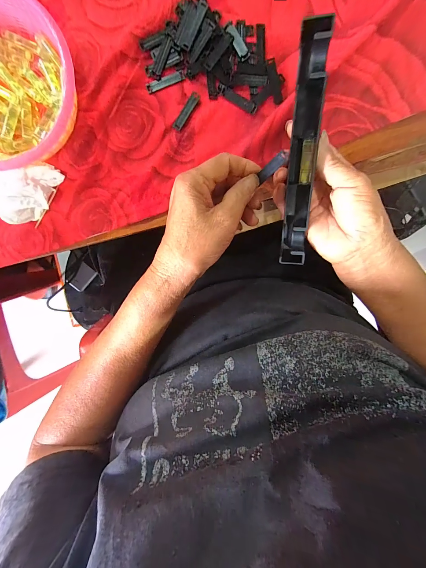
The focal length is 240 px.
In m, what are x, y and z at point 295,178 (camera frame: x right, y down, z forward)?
(0.085, -0.109, 0.254)

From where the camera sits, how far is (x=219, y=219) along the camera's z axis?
0.21 m

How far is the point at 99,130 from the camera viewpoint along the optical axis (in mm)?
290

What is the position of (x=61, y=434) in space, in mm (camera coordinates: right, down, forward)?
(-143, 142, 231)

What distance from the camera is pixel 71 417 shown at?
23.1cm

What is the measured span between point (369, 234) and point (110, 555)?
0.29m

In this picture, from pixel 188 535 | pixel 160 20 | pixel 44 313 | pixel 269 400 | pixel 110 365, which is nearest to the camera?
pixel 188 535

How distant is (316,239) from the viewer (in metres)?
0.26

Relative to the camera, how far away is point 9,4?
0.792 ft

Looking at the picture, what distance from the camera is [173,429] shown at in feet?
0.64

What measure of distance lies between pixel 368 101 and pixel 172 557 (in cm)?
44.5

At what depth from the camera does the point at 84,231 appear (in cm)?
30.5

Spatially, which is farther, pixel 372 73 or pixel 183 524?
pixel 372 73

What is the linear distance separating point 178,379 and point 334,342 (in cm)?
14.1

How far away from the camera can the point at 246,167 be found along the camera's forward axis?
228mm

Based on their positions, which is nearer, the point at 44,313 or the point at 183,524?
the point at 183,524

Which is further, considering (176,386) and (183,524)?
(176,386)

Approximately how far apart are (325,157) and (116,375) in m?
0.28

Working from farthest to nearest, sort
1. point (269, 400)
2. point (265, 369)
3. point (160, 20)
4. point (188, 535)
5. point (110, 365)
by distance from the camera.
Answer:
point (160, 20), point (110, 365), point (265, 369), point (269, 400), point (188, 535)

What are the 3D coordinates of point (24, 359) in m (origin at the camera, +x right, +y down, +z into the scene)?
(-0.580, 0.234, 0.754)

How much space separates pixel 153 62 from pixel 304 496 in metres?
0.41

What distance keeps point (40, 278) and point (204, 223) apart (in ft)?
2.39

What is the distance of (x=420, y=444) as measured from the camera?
5.50 inches
